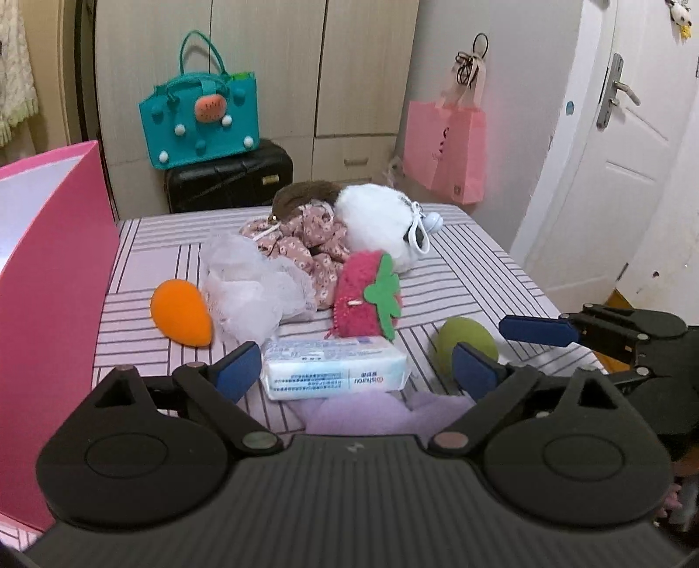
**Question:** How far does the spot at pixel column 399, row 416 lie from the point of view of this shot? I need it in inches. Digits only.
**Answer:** 5.9

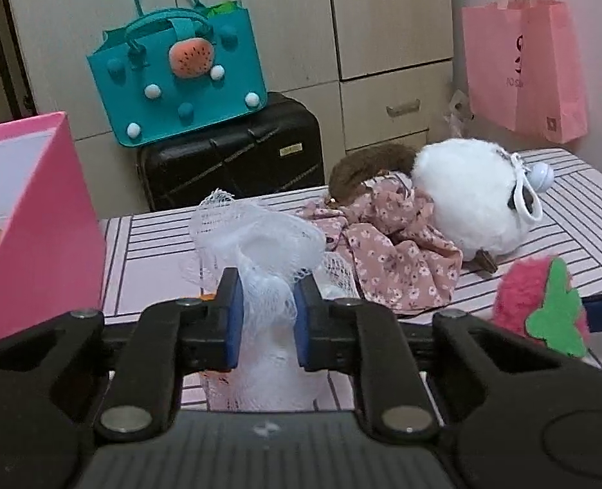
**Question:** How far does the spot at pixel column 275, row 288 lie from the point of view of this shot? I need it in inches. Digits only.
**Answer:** 5.7

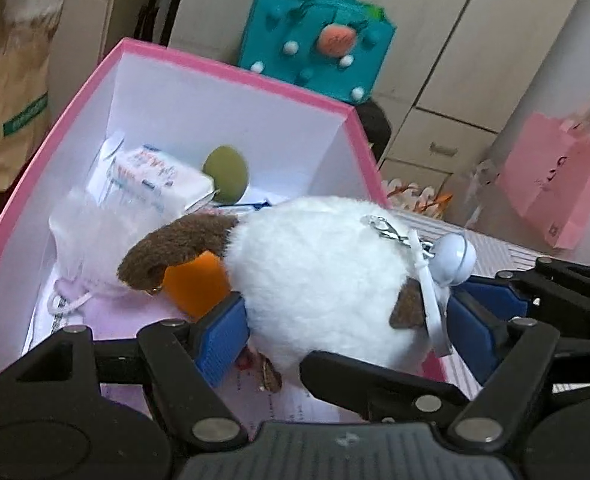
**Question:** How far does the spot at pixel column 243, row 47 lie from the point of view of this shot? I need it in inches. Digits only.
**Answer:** 32.6

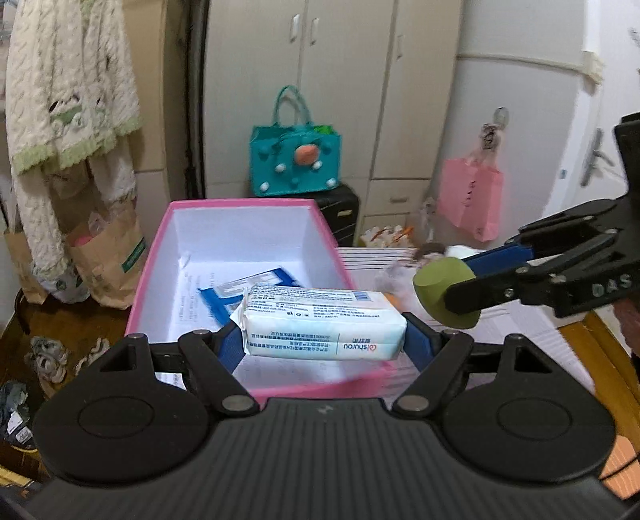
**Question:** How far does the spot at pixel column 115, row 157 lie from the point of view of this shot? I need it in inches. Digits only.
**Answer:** 34.8

